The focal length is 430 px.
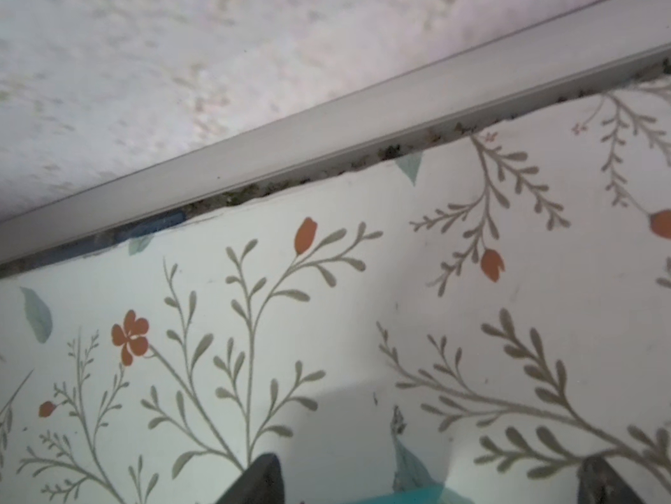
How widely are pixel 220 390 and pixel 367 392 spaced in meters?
0.05

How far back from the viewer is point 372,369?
4.90 inches

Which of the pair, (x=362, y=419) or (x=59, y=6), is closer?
(x=362, y=419)

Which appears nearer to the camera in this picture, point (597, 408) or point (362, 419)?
point (597, 408)

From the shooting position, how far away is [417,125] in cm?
13.6

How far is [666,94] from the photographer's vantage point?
0.09 meters

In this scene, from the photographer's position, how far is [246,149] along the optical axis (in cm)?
18.3

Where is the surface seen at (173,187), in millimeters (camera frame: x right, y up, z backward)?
(-64, 25, -198)

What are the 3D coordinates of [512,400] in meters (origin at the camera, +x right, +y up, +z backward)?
(0.045, -0.035, -0.102)

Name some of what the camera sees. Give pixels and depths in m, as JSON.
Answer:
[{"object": "aluminium rail", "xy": [421, 110], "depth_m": 0.137}]

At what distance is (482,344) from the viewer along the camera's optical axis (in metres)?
0.11

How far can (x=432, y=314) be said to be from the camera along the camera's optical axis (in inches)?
4.61

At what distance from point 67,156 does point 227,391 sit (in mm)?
136

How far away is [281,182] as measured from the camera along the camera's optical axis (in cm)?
17.3

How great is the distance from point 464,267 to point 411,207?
24 mm

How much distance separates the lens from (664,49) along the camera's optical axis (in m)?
0.10

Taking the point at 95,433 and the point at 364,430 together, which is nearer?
the point at 364,430
